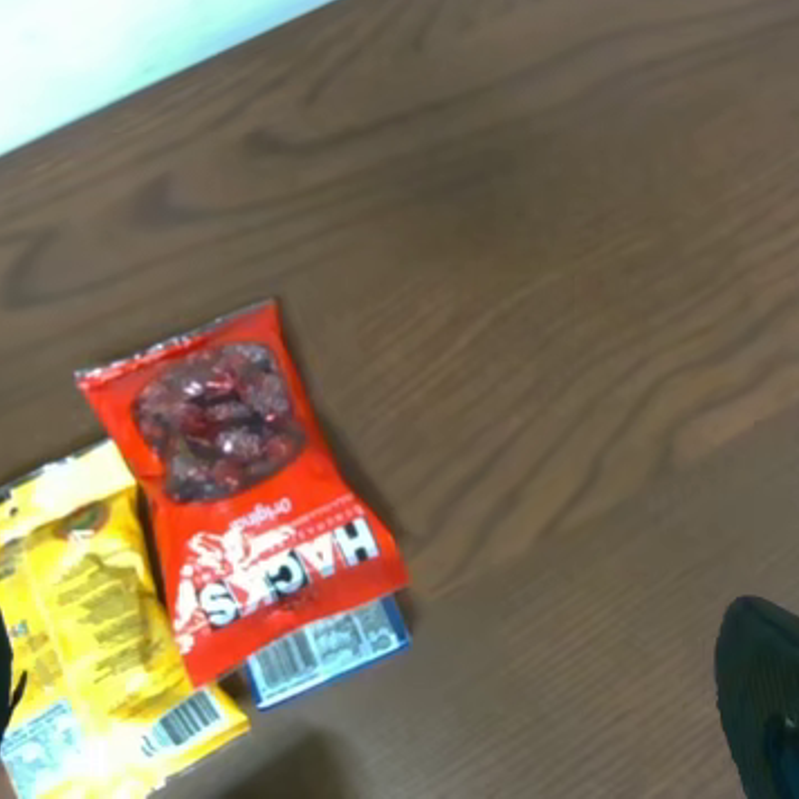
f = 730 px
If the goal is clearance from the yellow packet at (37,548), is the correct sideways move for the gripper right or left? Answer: right
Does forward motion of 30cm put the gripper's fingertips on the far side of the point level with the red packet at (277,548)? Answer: Yes.
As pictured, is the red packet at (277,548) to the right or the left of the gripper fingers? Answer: left
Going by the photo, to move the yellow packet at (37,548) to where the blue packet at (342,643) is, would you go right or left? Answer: right
